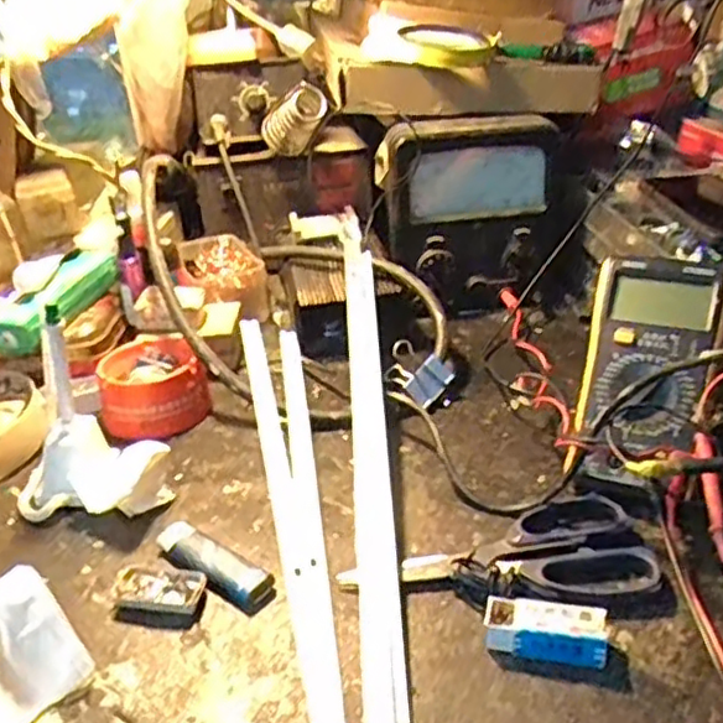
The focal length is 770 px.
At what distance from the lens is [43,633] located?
15.27 inches

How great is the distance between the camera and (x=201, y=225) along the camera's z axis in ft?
2.780

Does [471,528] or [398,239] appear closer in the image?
[471,528]

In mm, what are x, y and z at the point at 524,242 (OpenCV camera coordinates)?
(158, -116, 743)

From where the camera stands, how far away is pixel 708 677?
0.383 m

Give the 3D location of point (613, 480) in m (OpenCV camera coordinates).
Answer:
(0.163, 0.077, 0.496)

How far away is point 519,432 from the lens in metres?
0.584

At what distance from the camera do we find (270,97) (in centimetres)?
81.5

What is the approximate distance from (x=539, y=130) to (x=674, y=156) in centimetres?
18.7

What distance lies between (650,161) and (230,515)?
56.5 cm

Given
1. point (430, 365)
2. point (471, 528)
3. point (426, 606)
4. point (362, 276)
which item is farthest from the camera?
point (362, 276)

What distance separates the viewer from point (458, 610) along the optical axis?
1.410 feet

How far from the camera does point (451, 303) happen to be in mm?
762

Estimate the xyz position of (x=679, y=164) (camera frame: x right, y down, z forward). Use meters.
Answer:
(0.330, -0.205, 0.794)

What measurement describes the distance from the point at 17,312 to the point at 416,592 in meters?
0.385

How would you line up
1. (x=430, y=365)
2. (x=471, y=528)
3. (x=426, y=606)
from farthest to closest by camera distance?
(x=430, y=365), (x=471, y=528), (x=426, y=606)

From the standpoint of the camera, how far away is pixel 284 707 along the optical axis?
383mm

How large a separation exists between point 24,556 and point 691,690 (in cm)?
38.9

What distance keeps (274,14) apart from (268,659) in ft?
3.476

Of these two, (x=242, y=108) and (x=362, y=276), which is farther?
(x=242, y=108)

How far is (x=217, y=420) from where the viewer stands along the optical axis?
2.060ft

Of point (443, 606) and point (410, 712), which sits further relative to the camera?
point (443, 606)

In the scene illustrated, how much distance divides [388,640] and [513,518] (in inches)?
5.10
